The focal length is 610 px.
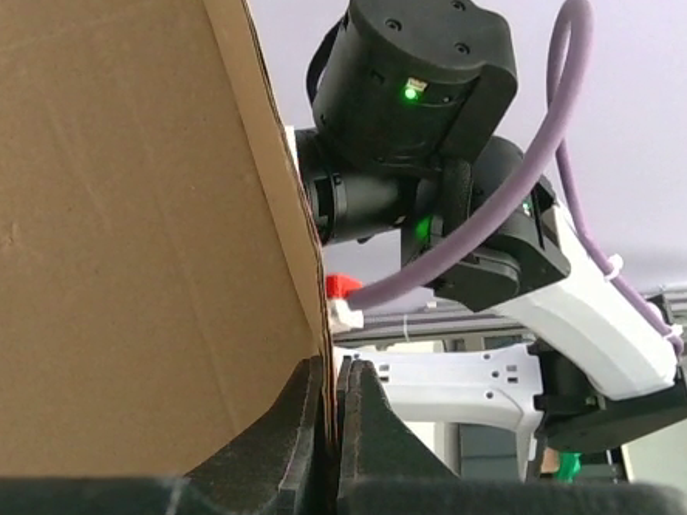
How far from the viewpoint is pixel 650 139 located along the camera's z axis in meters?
0.670

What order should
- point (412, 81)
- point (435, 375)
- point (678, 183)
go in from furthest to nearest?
1. point (678, 183)
2. point (435, 375)
3. point (412, 81)

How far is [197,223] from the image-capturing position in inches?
6.14

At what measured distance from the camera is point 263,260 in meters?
0.156

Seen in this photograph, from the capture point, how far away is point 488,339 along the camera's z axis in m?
0.882

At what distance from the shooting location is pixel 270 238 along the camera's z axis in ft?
0.511

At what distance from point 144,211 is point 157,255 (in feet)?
0.039

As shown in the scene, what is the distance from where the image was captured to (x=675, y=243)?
2.551 ft

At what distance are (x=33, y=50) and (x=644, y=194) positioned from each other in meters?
0.717

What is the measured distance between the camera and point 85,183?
15.8 centimetres

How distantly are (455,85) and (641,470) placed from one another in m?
3.023

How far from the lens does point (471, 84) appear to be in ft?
0.760

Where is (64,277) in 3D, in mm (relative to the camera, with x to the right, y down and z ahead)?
(-72, 5, 158)

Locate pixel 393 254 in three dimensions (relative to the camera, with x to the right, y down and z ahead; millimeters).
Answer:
(69, -3, 831)

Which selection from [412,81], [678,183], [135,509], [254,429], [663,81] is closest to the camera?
[135,509]

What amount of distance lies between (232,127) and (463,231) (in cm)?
12.5

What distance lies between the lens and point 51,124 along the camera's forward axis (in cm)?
15.9

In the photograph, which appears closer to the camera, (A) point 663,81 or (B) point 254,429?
(B) point 254,429

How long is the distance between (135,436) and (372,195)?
0.162 m

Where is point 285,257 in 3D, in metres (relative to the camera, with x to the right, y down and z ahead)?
(-0.015, 0.000, 0.156)

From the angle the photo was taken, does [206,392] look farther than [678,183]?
No

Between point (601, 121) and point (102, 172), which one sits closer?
point (102, 172)

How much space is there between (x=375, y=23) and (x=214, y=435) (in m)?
0.149
